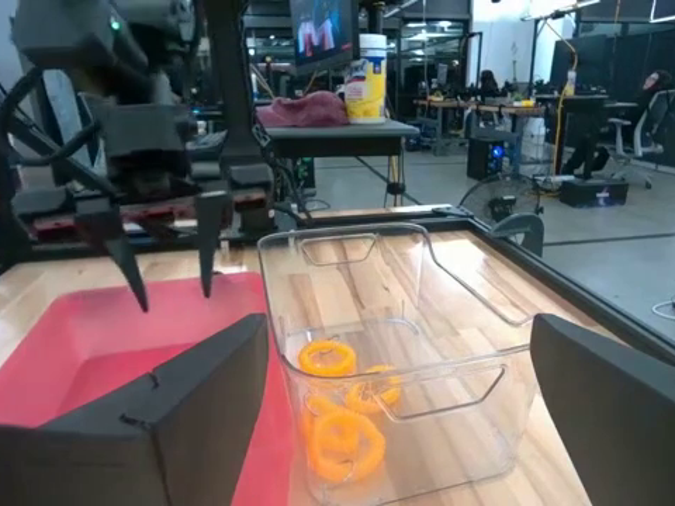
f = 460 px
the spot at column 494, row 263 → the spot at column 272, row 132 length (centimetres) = 60.3
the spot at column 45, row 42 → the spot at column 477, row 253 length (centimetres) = 58.0
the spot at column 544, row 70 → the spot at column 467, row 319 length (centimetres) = 534.5
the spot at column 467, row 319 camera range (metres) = 0.495
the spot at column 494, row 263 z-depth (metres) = 0.650
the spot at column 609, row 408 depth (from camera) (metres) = 0.075
